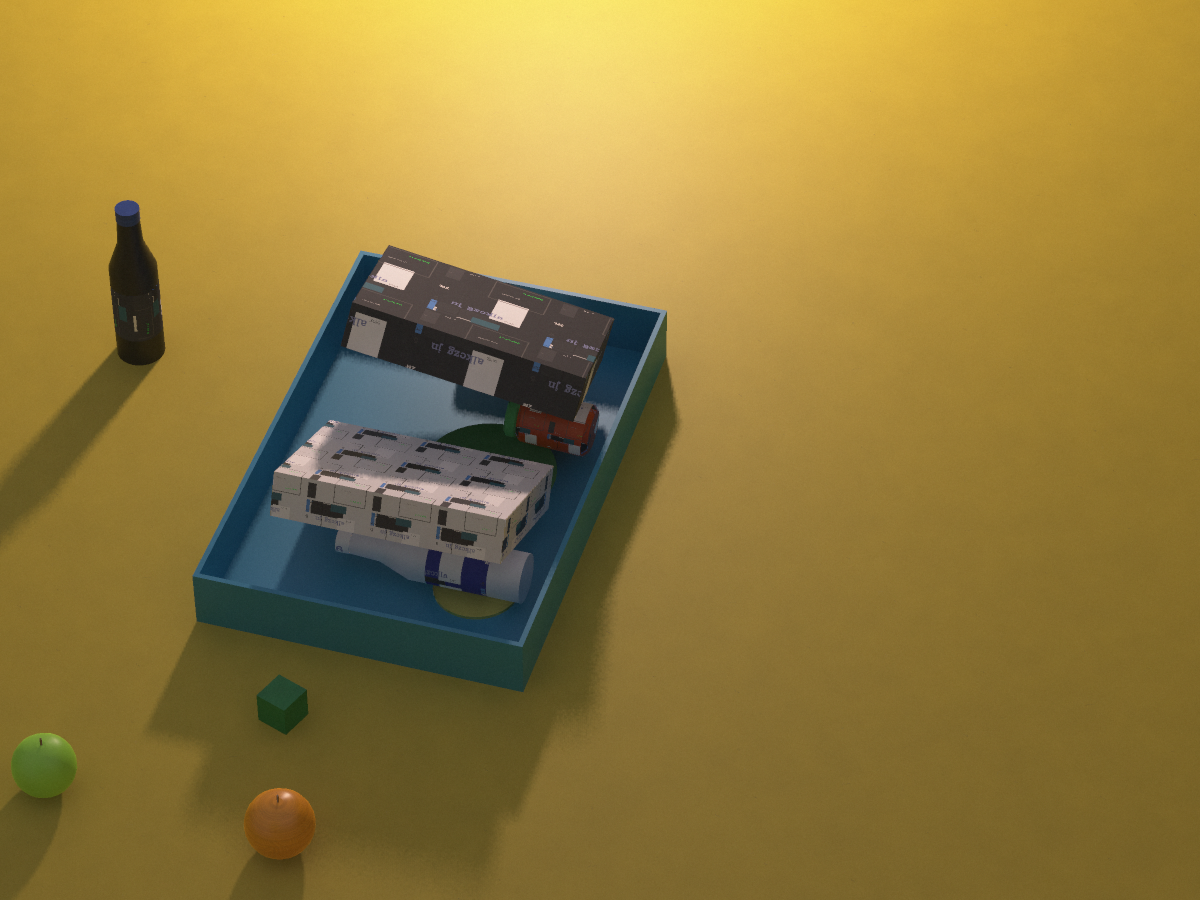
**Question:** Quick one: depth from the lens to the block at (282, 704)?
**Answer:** Looking through the camera, the block at (282, 704) is about 4.80 m away.

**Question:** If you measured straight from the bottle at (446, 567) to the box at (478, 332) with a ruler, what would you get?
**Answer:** distance from the bottle at (446, 567) to the box at (478, 332) is roughly 0.30 m

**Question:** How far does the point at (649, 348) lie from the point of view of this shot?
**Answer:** The camera is separated from the point at (649, 348) by 5.18 m.

